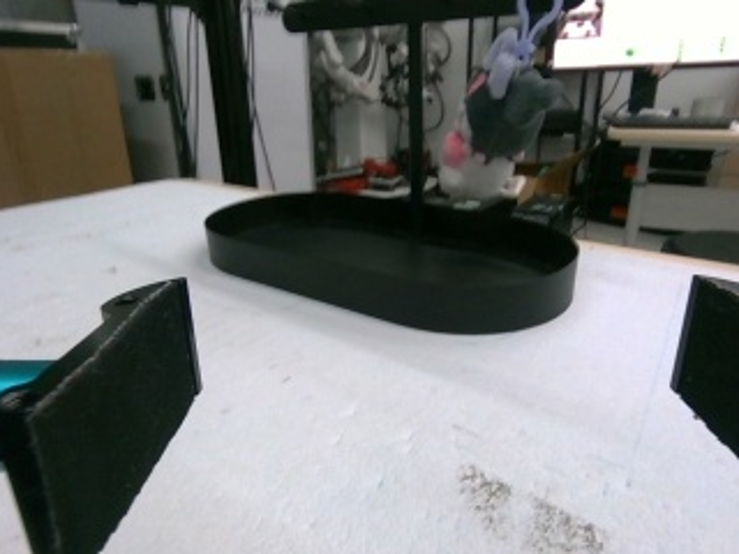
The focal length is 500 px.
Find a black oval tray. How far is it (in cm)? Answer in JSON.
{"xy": [446, 271], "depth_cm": 36.8}
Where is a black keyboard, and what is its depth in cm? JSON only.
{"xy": [631, 121], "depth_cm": 132.2}
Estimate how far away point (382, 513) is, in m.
0.167
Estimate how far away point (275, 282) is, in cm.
34.2
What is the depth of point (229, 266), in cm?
36.5
